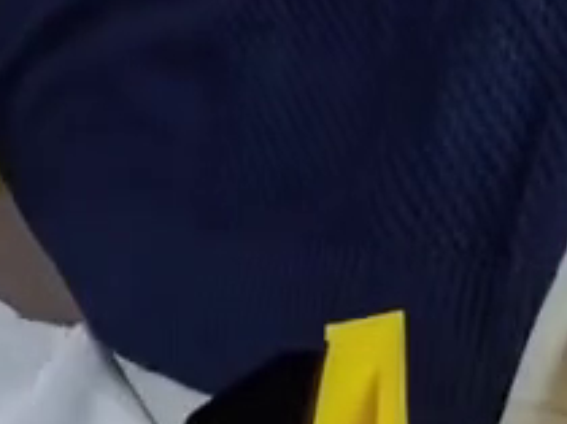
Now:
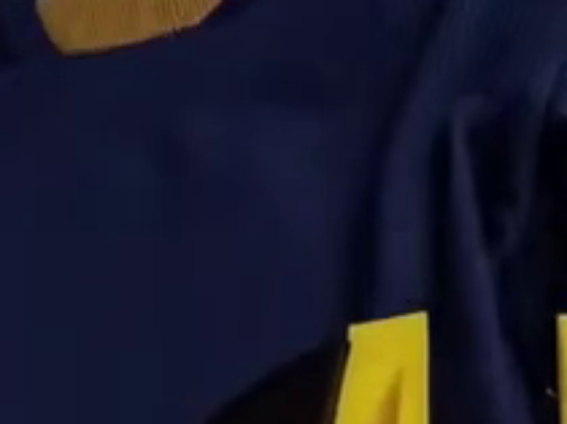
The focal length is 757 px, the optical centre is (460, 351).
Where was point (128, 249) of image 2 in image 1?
out of view
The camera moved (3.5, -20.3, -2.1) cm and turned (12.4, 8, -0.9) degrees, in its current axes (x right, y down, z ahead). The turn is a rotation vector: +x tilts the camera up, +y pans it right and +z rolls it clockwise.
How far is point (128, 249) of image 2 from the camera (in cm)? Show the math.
Match in image 1: out of view, so can't triangulate
Depth by eye ~ 40.5 cm
